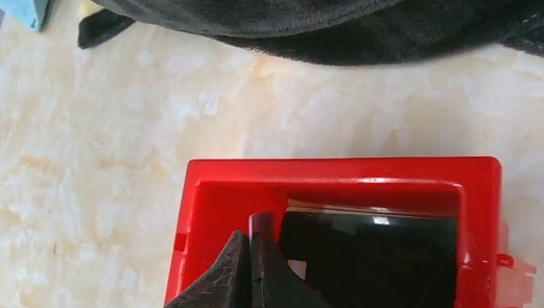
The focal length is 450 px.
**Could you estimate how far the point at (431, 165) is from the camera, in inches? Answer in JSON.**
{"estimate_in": 5.4}

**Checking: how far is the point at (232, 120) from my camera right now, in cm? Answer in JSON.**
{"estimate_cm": 28.4}

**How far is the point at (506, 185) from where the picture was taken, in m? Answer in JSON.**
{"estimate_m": 0.194}

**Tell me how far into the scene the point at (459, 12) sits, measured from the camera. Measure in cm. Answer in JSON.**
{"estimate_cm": 18.5}

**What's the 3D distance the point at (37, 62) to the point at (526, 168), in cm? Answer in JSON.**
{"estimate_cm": 41.8}

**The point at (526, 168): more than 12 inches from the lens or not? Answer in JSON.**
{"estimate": false}

